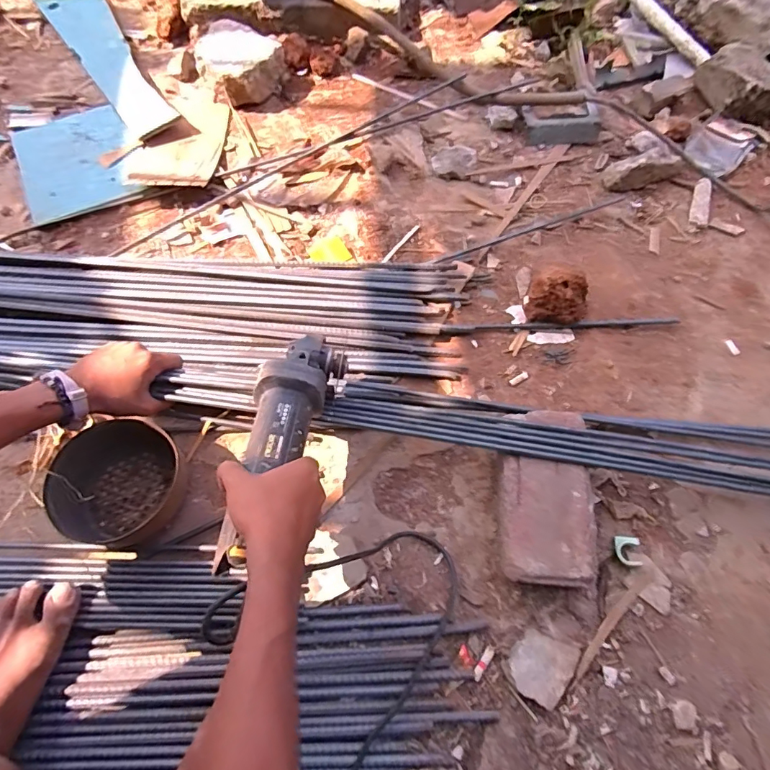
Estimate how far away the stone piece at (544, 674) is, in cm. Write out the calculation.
Opposite edges: (555, 639), (524, 697)
Real span ≈ 7.2 cm
Span in pixels = √((555 − 524)² + (697 − 639)²) = 66 px
Focal length ≈ 460 px
Depth = focal length × real span ÷ span in pixels = 460 × 7.2 ÷ 66 = 50.2 cm
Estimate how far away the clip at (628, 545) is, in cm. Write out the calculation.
Opposite edges: (630, 536), (630, 568)
Real span ≈ 3.9 cm
Span in pixels = 568 − 536 = 32 px
Depth = focal length × real span ÷ span in pixels = 460 × 3.9 ÷ 32 = 56.1 cm
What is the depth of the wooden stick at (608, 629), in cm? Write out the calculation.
Opposite edges: (649, 572), (573, 681)
Real span ≈ 15.0 cm
Span in pixels = √((649 − 573)² + (681 − 572)²) = 133 px
Depth = focal length × real span ÷ span in pixels = 460 × 15.0 ÷ 133 = 51.9 cm
